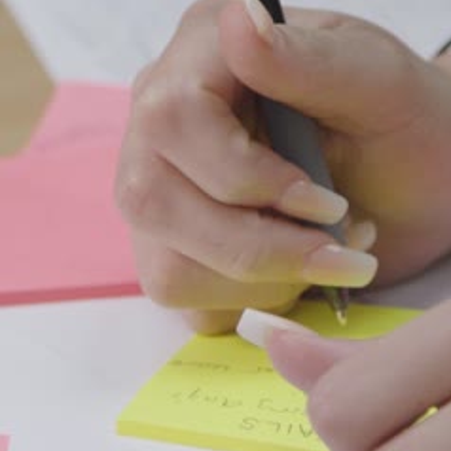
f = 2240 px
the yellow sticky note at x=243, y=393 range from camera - 0.540 metres
